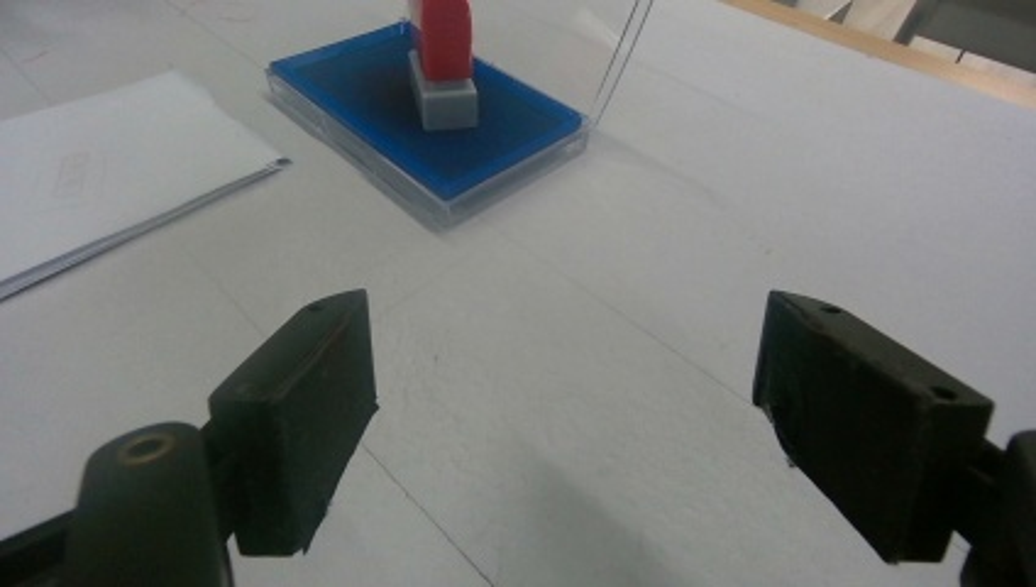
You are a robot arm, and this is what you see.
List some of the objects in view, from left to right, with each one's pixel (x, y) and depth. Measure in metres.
white paper stack: [79, 179], 0.213 m
blue ink pad: [355, 94], 0.245 m

